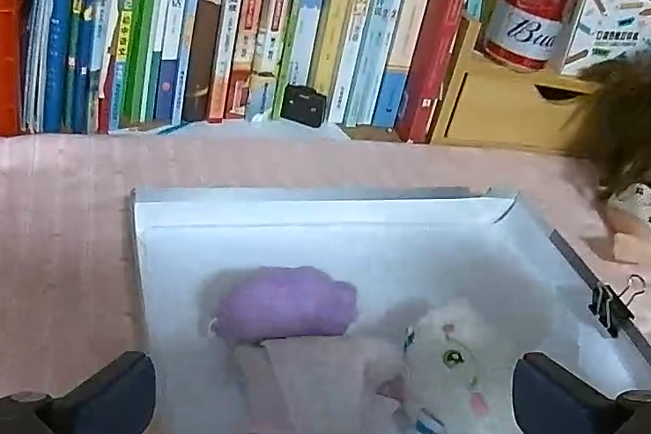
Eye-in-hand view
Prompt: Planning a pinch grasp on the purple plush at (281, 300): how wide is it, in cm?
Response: 3.5 cm

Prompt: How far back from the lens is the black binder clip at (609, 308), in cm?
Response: Its depth is about 41.2 cm.

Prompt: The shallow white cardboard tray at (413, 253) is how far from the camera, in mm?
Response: The depth is 464 mm.

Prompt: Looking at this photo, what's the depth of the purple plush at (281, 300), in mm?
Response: The purple plush at (281, 300) sits about 317 mm away.

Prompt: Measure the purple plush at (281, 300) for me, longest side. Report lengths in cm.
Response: It comes to about 7.3 cm.

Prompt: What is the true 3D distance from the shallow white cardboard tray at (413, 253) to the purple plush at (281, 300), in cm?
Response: roughly 16.9 cm

